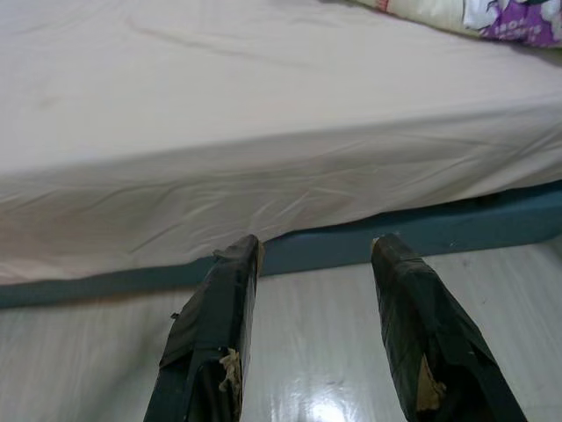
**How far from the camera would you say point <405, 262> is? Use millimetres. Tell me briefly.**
It's roughly 85 millimeters from the lens.

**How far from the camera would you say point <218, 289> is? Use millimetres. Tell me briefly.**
It's roughly 73 millimeters from the lens.

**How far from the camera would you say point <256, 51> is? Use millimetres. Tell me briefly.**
It's roughly 535 millimeters from the lens.

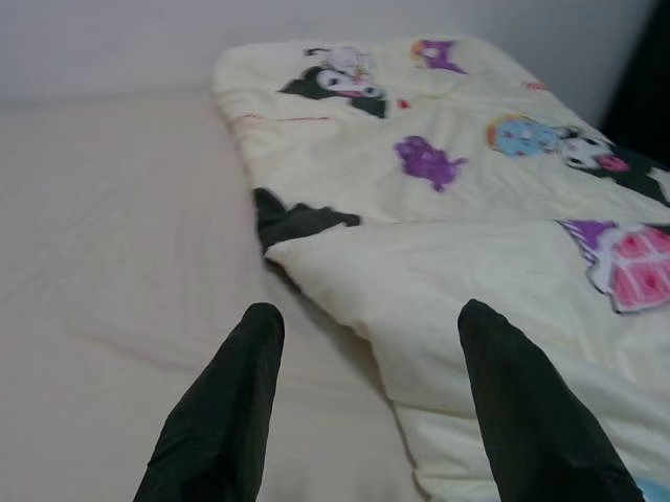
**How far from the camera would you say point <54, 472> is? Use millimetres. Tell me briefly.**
It's roughly 339 millimeters from the lens.

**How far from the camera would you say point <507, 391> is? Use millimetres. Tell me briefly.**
It's roughly 79 millimeters from the lens.

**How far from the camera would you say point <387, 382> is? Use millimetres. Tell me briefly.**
It's roughly 343 millimeters from the lens.

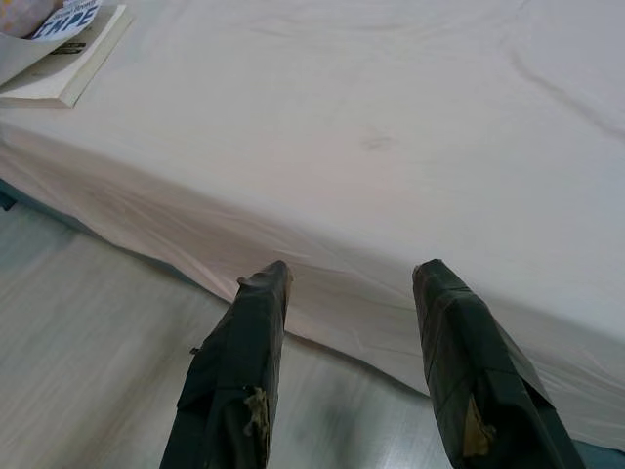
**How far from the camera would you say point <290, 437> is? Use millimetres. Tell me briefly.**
It's roughly 656 millimeters from the lens.

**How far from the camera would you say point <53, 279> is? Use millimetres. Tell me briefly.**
It's roughly 924 millimeters from the lens.

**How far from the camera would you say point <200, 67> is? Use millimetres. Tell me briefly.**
It's roughly 481 millimeters from the lens.

